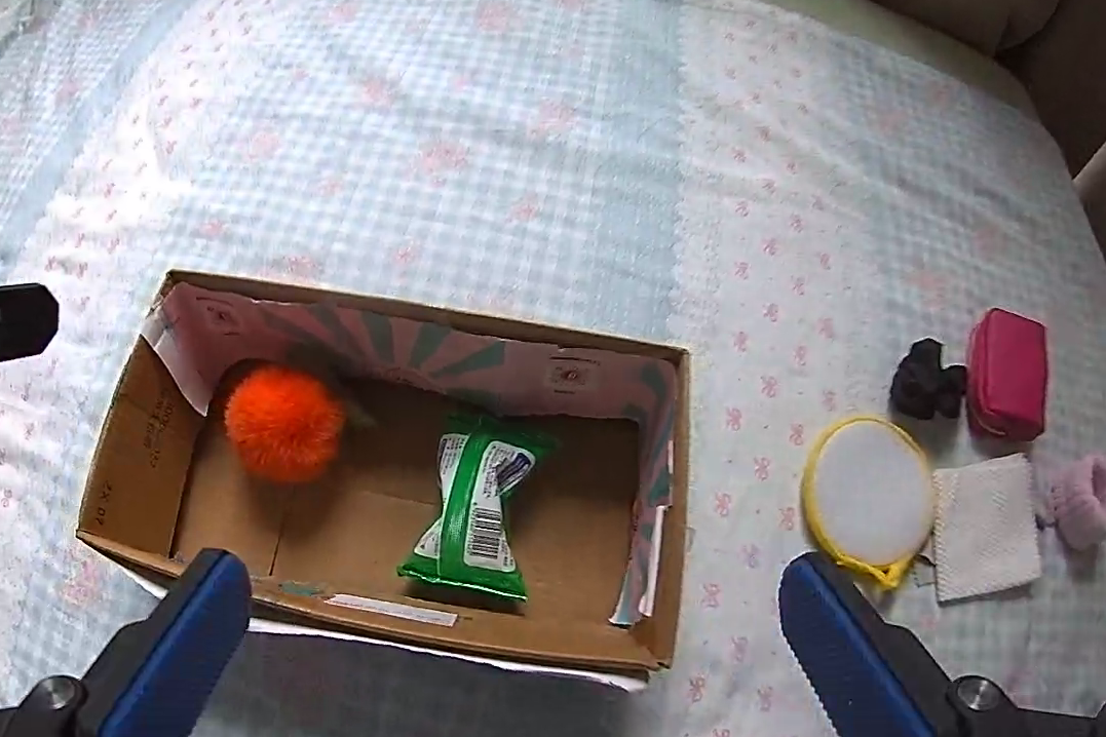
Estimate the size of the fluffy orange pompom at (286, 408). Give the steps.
Real span: about 7.1 cm
Edge pixels: (264, 481), (299, 369)
Span in pixels = sqrt((299 - 264)^2 + (481 - 369)^2) = 117 px
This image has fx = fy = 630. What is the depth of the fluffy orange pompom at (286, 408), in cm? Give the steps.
Depth = focal length * real span / span in pixels = 630 * 7.1 / 117 = 38.2 cm
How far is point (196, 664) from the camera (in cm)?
8.8
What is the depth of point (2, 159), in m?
0.545
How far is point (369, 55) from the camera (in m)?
0.566
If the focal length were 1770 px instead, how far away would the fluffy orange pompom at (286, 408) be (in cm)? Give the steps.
Depth = focal length * real span / span in pixels = 1770 * 7.1 / 117 = 107.4 cm
